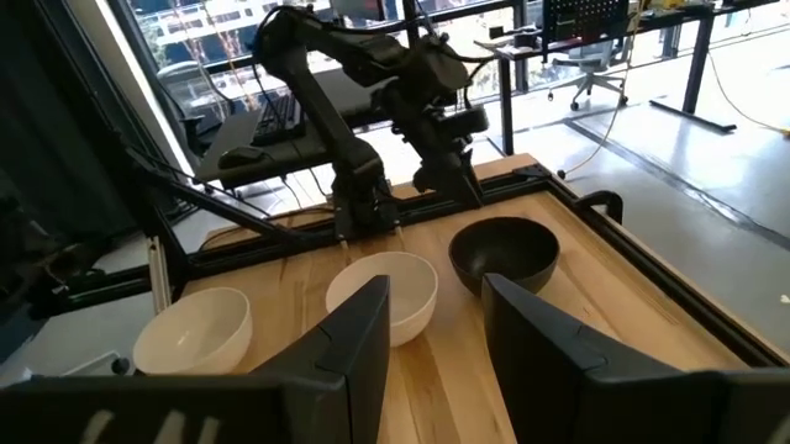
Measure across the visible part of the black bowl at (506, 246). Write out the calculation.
True size ≈ 14.9 cm
Edges: (451, 258), (558, 253)
Size in the image = √((558 − 451)² + (258 − 253)²) = 107 px
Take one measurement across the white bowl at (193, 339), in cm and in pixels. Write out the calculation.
True size ≈ 15.2 cm
Edges: (142, 331), (251, 331)
Size in the image = 251 − 142 = 109 px
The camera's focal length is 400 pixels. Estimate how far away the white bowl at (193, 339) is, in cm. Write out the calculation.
Depth = focal length × true size ÷ size in the image = 400 × 15.2 ÷ 109 = 55.8 cm
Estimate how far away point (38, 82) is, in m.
2.286
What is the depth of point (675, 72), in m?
3.601
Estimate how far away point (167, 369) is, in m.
0.524
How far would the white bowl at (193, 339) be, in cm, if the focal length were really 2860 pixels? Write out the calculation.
Depth = focal length × true size ÷ size in the image = 2860 × 15.2 ÷ 109 = 398.8 cm
